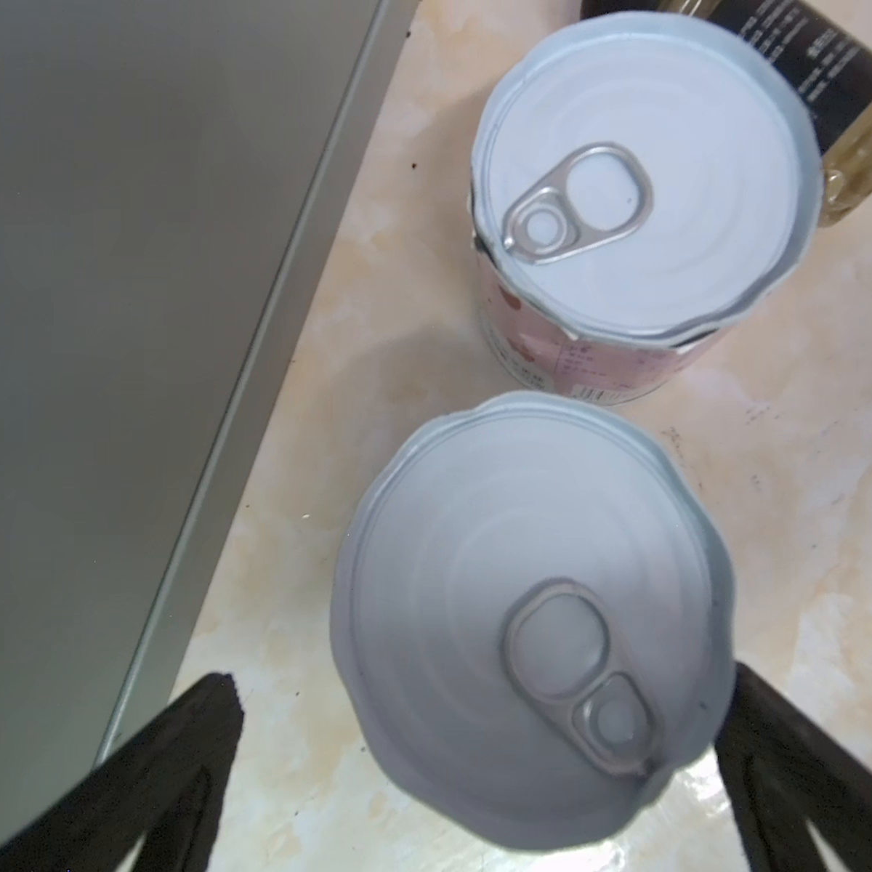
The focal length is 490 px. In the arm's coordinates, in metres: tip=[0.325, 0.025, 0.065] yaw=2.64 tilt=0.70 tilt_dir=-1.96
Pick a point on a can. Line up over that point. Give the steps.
Can: at (476, 528)
Spot straight below the gripper: (467, 692)
Offset right in the image ≈ 0.002 m
Offset up in the image ≈ 0.029 m
Image right, in the arm's axes = (cos(yaw), sin(yaw)) = (cos(2.64), sin(2.64)) = (-0.877, 0.481)
Image up, in the arm's axes = (-sin(yaw), cos(yaw)) = (-0.481, -0.877)
Move = offset right · image right + offset up · image up = 0.002 · (-0.877, 0.481) + 0.029 · (-0.481, -0.877) = (-0.016, -0.024) m
New position = tip + move = (0.325, 0.025) + (-0.016, -0.024) = (0.309, 0.001) m
Distance to move = √((-0.016)² + (-0.024)²) = 0.029 m
Lined up already (within 0.02 m)? 0.029 ≥ 0.02, so no
